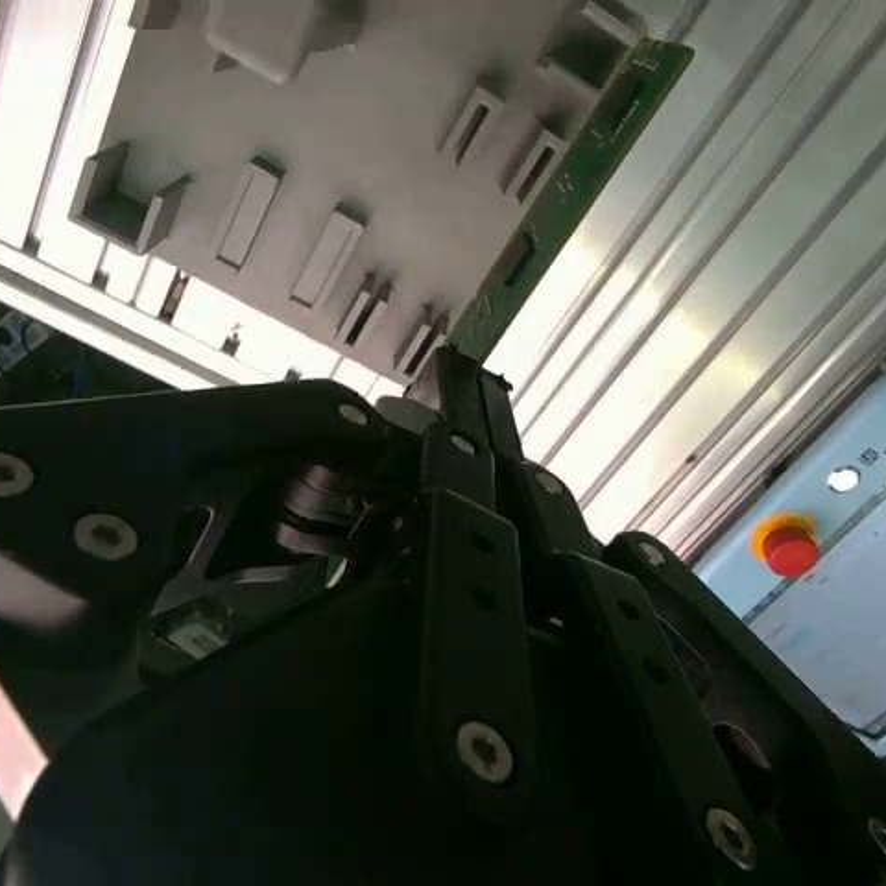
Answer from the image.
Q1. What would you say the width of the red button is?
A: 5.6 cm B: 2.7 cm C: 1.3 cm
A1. B: 2.7 cm

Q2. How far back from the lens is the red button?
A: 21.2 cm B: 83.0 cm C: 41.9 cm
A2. C: 41.9 cm

